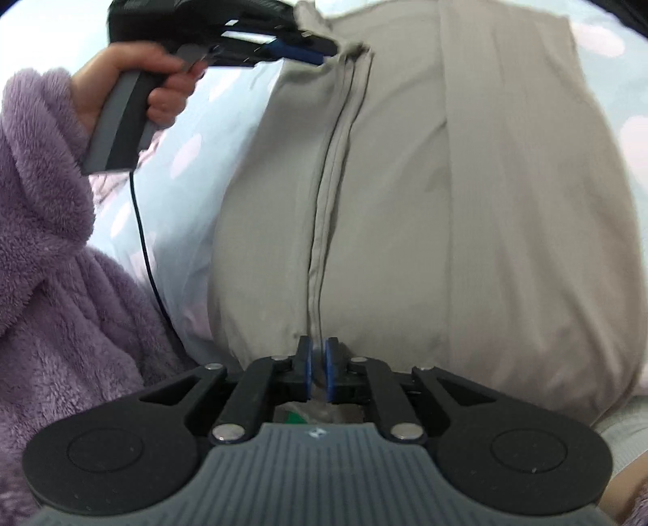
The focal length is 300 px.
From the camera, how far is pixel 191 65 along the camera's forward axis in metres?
0.190

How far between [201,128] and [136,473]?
467mm

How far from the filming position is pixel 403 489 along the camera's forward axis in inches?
1.56

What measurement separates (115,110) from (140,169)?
0.416 m

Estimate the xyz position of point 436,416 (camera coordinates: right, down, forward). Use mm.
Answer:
(30, 36, 66)

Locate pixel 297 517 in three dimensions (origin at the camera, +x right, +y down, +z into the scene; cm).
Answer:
(-0.3, 3.7, 3.5)

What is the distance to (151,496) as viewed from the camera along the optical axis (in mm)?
34

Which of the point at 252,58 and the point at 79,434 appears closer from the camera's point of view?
the point at 79,434

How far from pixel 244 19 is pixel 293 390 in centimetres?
26.5

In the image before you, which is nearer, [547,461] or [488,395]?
[547,461]

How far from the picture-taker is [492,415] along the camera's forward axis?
56 mm

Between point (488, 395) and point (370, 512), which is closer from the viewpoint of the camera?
point (370, 512)

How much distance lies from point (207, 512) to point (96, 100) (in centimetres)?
25.1

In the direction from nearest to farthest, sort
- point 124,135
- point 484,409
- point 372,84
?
1. point 484,409
2. point 124,135
3. point 372,84

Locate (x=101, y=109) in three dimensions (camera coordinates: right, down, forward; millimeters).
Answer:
(-162, -123, 160)

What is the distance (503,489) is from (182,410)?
0.069 metres

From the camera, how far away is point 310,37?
8.35 inches

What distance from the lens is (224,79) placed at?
45.6cm

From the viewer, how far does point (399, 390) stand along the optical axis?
7.5 cm

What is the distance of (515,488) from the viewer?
0.112 ft

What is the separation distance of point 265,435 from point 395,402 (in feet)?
0.107

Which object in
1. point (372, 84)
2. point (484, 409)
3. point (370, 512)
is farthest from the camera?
point (372, 84)

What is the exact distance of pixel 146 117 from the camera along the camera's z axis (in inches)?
7.07
